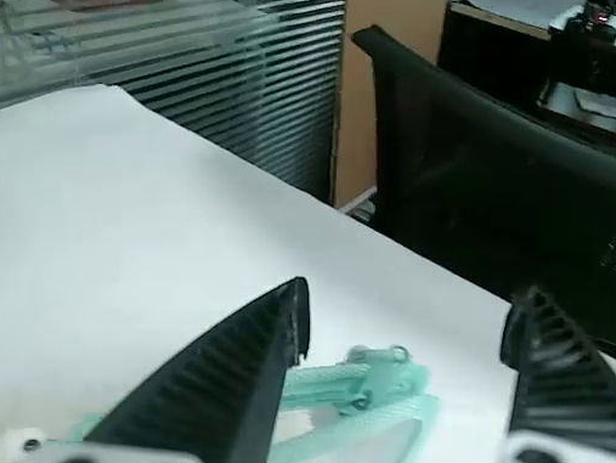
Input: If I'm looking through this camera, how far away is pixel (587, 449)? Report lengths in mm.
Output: 79 millimeters
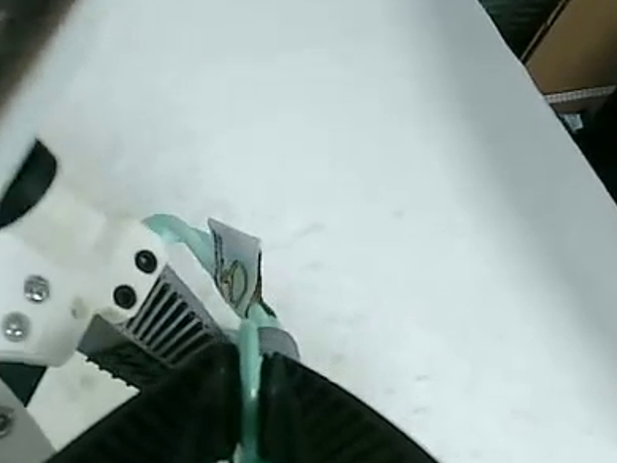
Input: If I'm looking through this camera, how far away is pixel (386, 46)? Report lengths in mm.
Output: 514 millimeters
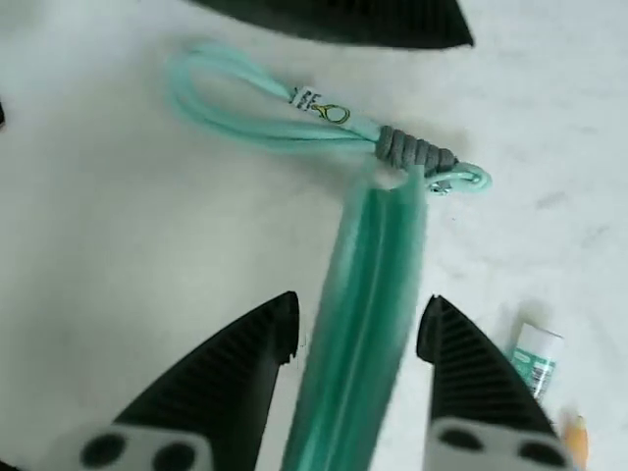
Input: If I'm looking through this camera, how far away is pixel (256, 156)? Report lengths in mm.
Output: 194 millimeters
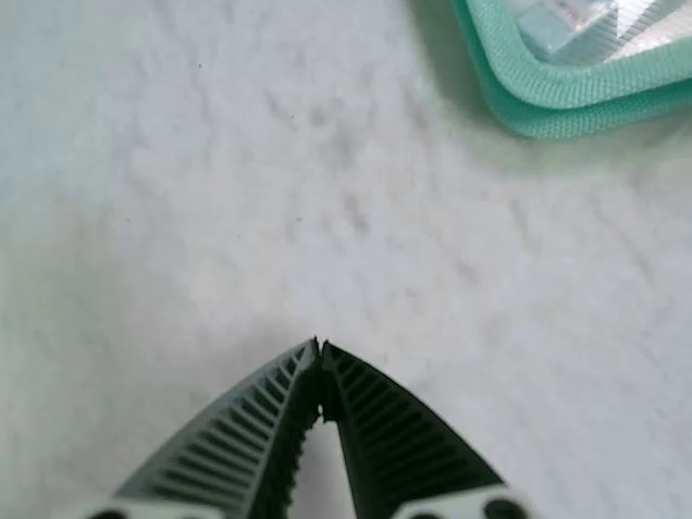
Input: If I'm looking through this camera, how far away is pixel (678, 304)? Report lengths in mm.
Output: 143 millimeters
